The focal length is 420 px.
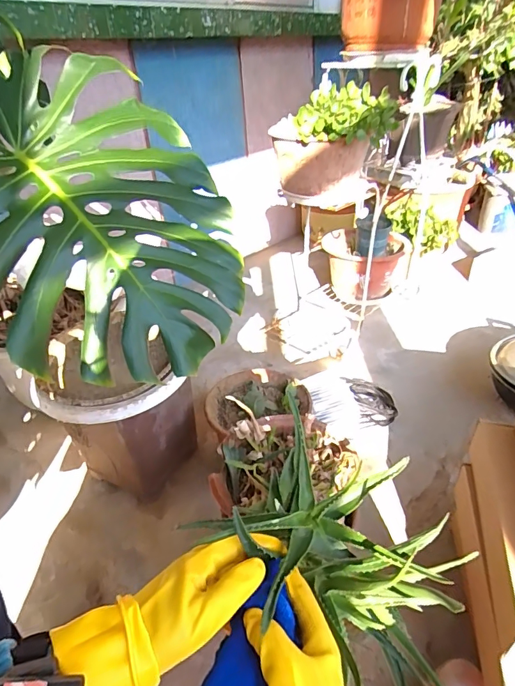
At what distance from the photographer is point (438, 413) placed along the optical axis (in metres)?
1.153

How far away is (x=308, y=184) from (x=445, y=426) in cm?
71.6

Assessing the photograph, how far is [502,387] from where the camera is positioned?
1.091 metres

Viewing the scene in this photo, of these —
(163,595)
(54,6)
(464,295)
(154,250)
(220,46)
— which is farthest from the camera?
(464,295)

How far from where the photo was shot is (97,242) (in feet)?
1.759

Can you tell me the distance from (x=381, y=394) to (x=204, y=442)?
1.672 feet

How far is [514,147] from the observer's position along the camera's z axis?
2.146 meters

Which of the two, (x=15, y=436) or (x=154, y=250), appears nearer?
(x=154, y=250)

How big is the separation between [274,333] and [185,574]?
1106mm

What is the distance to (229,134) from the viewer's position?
1690 mm

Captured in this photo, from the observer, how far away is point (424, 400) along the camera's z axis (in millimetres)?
1204

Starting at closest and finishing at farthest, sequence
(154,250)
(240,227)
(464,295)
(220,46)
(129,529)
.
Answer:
(154,250) → (129,529) → (220,46) → (464,295) → (240,227)

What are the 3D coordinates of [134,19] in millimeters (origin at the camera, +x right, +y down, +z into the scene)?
(-338, -889, 1161)

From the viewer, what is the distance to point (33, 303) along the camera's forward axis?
0.509 m

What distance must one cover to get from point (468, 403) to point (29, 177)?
1.135 metres

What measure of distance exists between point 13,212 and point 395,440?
0.951 m

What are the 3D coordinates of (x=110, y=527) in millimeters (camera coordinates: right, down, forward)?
(-319, 402, 919)

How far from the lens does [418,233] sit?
4.681ft

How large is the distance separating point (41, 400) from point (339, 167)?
0.816 metres

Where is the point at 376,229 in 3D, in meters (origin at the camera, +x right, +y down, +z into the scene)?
(0.344, -0.329, 1.225)

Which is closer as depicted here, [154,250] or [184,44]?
[154,250]

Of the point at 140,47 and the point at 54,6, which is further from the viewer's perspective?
the point at 140,47

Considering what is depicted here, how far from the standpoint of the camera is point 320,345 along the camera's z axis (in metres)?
1.395
